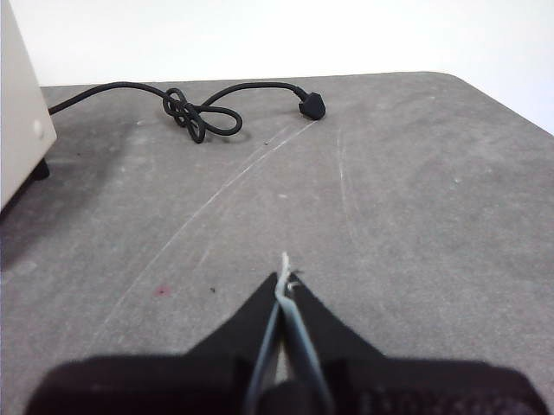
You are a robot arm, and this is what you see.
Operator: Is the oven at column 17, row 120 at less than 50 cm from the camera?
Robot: Yes
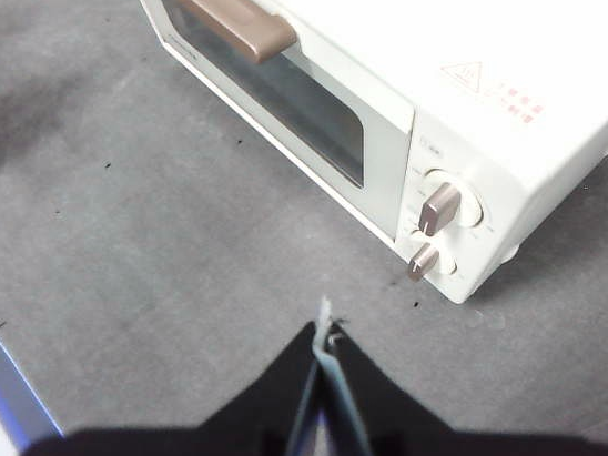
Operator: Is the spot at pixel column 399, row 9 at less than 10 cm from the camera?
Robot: No
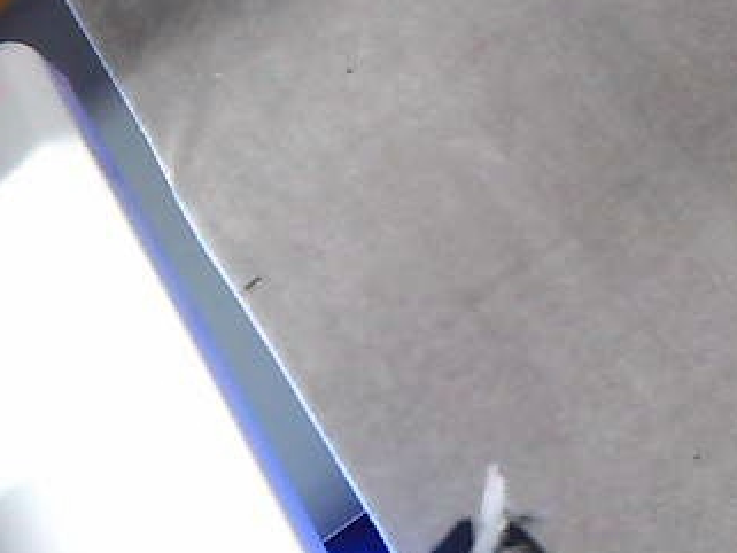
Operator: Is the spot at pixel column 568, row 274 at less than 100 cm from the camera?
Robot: Yes
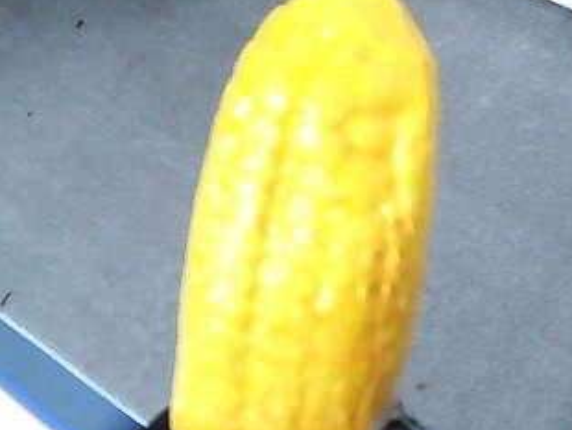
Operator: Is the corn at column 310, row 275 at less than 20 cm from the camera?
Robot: Yes
